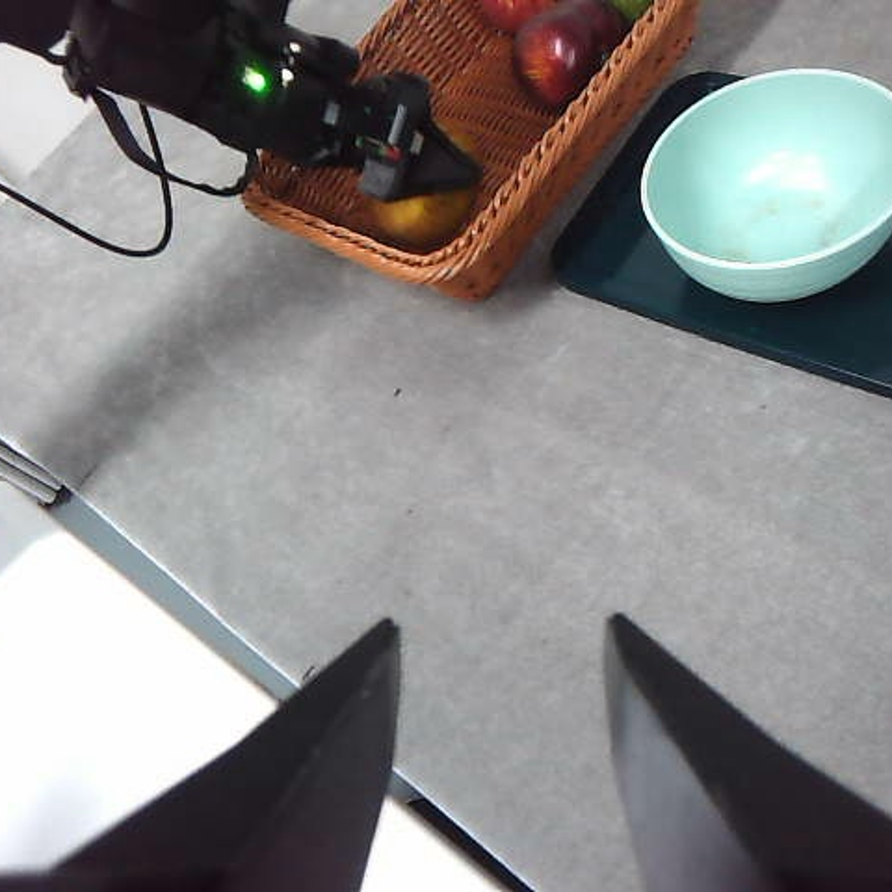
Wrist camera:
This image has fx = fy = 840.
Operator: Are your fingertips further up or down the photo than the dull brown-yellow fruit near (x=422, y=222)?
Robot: Down.
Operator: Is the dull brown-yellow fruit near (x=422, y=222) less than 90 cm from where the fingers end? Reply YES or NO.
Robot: YES.
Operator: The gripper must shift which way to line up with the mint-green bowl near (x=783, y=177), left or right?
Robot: Right.
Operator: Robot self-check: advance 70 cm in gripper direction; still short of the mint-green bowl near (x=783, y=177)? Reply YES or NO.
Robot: NO.
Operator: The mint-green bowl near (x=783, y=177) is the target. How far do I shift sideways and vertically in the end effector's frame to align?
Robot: Right by 14.5 cm, then up by 4.3 cm.
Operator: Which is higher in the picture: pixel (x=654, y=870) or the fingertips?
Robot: The fingertips.
